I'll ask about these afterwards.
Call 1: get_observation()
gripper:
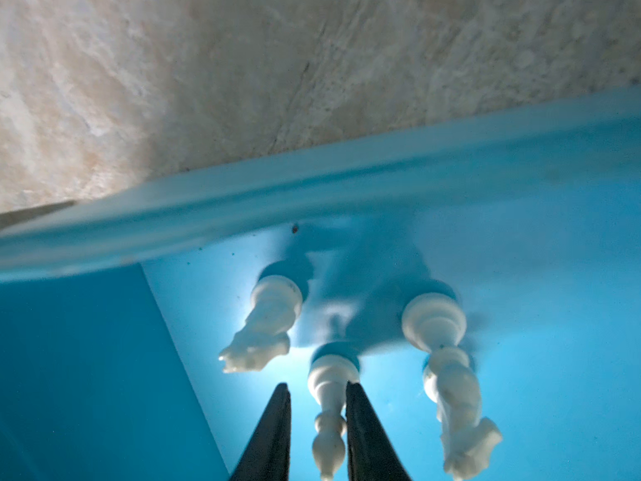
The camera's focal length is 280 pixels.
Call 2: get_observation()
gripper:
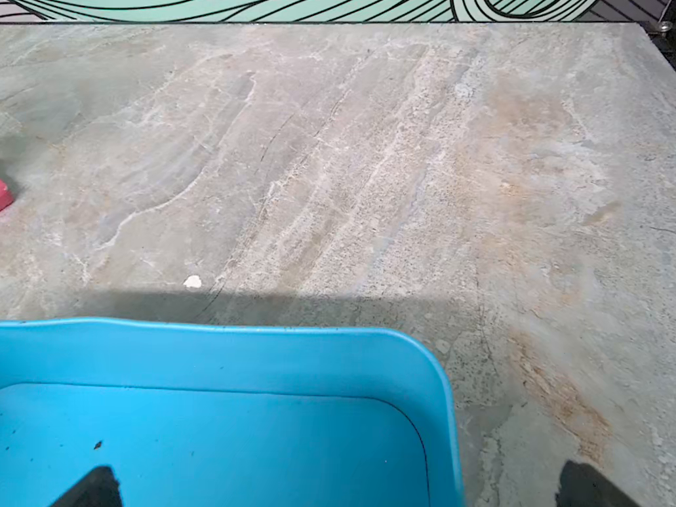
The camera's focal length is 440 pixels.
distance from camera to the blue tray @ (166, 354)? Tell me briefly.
Approximately 156 mm.
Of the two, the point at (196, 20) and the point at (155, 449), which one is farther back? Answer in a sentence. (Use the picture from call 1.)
The farther one is the point at (155, 449).
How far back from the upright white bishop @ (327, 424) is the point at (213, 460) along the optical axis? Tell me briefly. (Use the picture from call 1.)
Close to 41 mm.
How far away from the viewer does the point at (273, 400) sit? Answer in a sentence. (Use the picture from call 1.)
That's 84 mm.
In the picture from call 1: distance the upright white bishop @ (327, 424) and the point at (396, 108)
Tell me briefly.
Straight line: 90 mm.
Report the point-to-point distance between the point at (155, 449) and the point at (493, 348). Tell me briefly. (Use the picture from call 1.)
approx 121 mm
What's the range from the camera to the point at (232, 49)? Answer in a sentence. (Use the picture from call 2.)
I'd say 350 mm.
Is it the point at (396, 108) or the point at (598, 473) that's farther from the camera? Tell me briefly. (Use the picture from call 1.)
Probably the point at (598, 473).
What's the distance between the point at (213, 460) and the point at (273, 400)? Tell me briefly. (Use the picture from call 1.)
Best guess: 75 mm.
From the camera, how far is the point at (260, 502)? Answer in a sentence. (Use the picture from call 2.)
I'd say 160 mm.
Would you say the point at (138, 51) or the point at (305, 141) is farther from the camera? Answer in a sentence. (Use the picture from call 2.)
I'd go with the point at (138, 51).
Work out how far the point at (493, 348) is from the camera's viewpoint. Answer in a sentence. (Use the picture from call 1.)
That's 98 mm.
